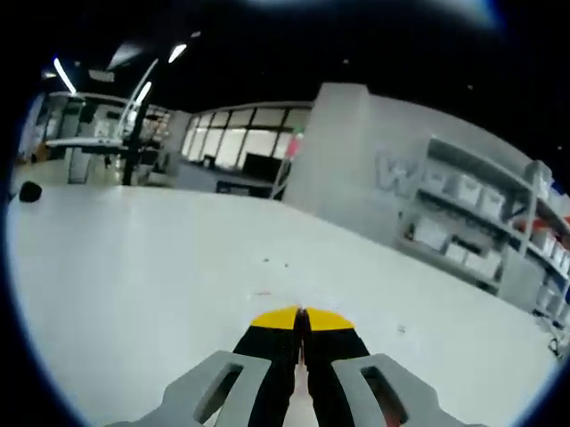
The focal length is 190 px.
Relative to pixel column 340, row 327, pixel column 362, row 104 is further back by 6.9 feet.
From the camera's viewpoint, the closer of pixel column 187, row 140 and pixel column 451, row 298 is pixel column 451, row 298.
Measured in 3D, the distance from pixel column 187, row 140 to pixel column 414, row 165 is 19.2 feet.
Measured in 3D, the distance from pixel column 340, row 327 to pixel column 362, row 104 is 9.4 feet.
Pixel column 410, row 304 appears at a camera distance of 0.9 feet.
